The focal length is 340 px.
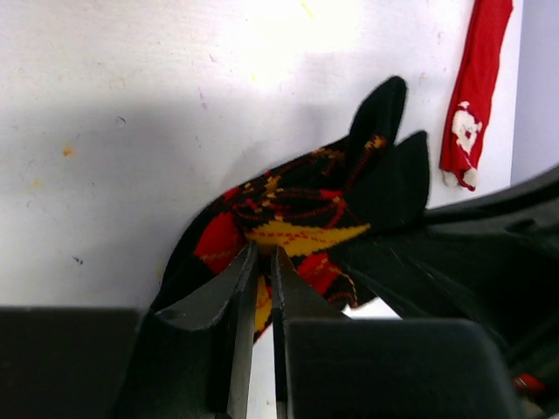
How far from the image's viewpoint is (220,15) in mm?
149

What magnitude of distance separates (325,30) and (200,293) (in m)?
0.171

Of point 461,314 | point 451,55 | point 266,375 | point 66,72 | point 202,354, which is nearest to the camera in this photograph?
point 202,354

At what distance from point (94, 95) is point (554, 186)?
0.168 m

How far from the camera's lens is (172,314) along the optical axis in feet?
0.241

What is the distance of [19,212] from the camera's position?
0.359ft

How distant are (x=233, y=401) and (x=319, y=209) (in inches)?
2.76

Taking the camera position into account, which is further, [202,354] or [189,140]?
[189,140]

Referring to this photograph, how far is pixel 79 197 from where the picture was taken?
121mm

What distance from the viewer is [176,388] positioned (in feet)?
0.174

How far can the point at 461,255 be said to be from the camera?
131mm

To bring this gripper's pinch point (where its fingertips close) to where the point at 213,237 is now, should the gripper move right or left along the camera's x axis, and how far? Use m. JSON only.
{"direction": "left", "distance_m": 0.021}

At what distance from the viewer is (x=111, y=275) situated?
0.132 meters

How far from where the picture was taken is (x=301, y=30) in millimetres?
184

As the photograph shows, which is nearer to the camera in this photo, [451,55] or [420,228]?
[420,228]

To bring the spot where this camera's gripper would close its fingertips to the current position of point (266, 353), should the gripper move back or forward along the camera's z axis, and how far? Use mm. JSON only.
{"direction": "forward", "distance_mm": 47}

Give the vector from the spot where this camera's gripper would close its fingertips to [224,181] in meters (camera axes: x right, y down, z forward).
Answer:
(-0.020, -0.032, 0.012)

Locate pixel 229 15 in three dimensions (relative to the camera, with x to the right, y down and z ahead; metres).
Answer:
(-0.022, -0.088, 0.153)

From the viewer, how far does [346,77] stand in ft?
0.703

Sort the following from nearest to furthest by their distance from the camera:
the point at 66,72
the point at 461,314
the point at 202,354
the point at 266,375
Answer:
the point at 202,354 → the point at 66,72 → the point at 461,314 → the point at 266,375

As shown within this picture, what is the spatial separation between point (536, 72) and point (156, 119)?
0.574 meters

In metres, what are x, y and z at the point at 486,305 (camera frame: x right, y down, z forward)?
(0.080, 0.036, 0.130)

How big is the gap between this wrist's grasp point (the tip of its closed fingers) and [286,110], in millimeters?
80

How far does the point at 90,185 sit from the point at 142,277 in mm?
42

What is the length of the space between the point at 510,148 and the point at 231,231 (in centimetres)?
50.0

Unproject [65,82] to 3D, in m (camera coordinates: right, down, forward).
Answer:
(-0.071, -0.043, 0.114)

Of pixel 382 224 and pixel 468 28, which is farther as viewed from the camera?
pixel 468 28
